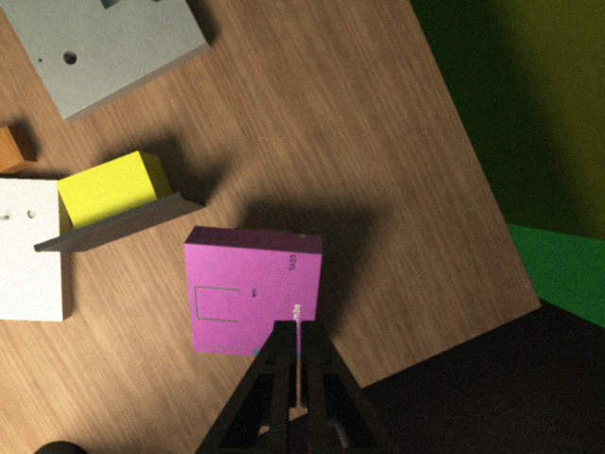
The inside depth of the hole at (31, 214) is 0.004 metres.
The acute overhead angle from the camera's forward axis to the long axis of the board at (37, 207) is 3°.
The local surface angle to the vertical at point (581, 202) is 0°.
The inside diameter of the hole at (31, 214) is 0.011 metres.
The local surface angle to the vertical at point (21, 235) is 90°.
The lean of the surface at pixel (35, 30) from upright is 90°.
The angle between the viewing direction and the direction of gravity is 6°.
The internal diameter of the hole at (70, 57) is 0.015 metres.
